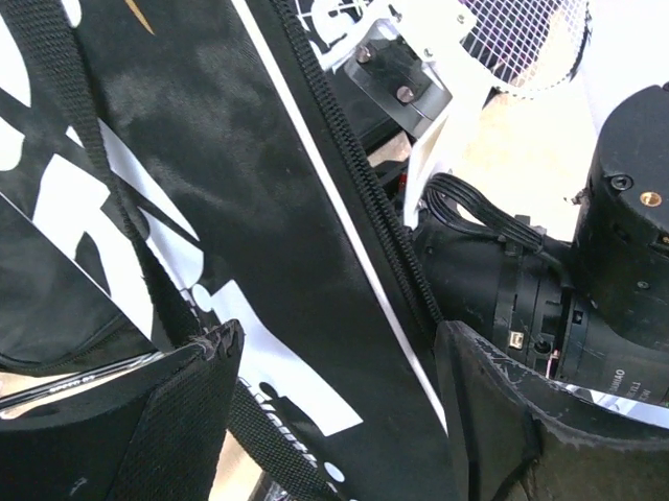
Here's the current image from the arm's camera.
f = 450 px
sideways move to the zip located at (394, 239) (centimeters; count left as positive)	-1.5
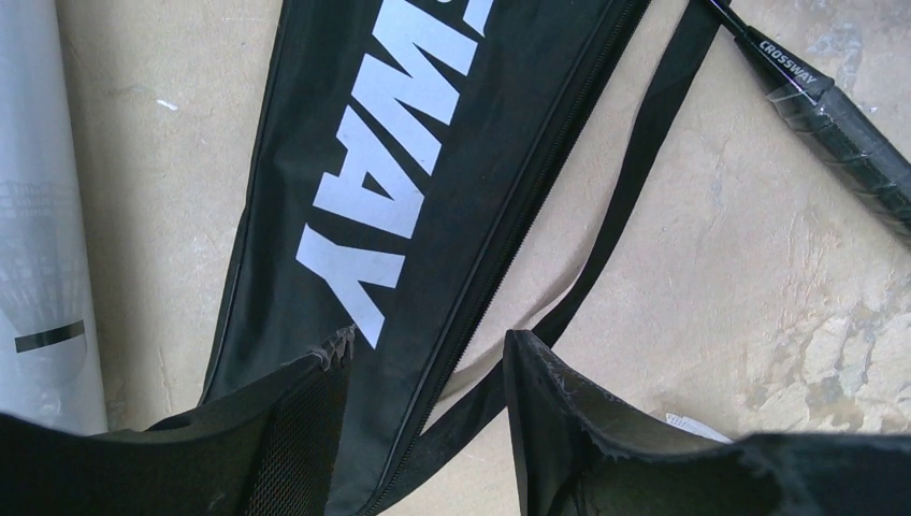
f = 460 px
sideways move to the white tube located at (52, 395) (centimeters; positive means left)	+15.9
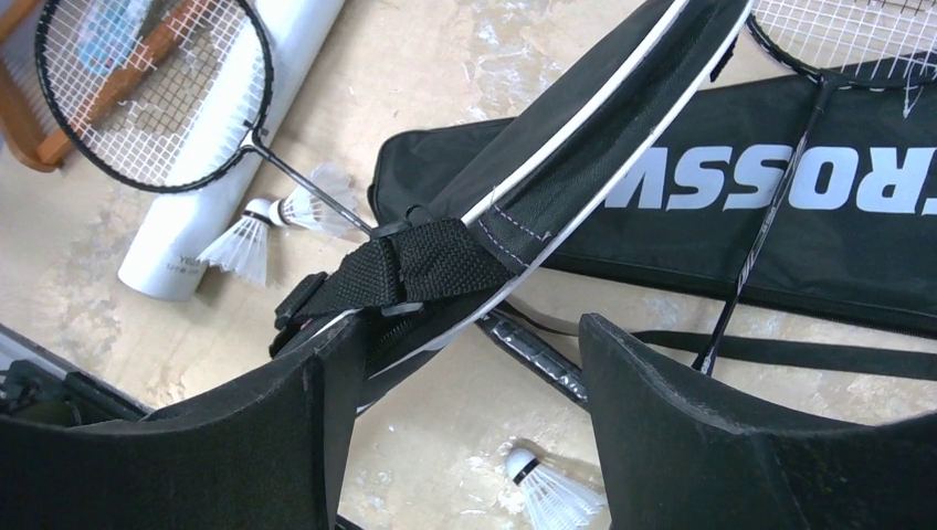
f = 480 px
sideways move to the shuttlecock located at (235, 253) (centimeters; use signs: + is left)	+21.5
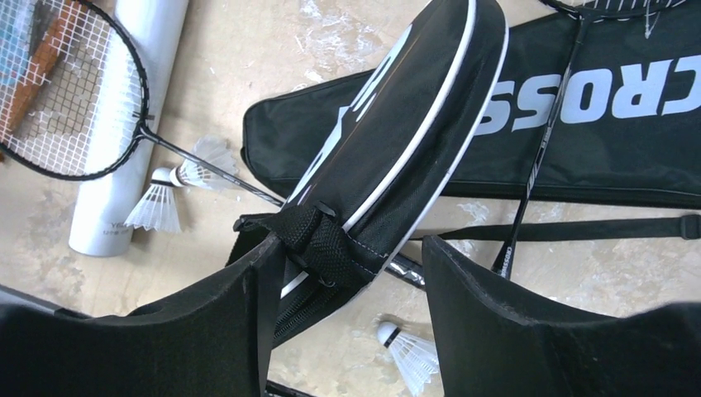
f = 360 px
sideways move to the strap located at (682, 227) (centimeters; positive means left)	-31.4
